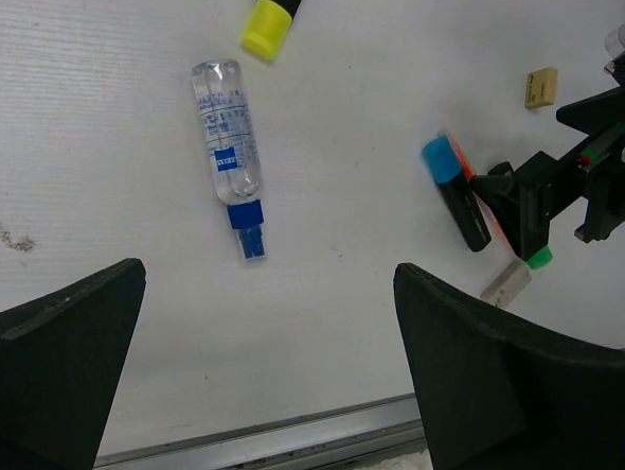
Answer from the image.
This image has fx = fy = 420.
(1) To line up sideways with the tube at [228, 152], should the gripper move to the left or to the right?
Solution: left
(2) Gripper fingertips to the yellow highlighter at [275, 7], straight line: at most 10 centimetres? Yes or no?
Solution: No
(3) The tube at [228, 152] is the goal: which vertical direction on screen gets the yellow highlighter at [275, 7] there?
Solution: down
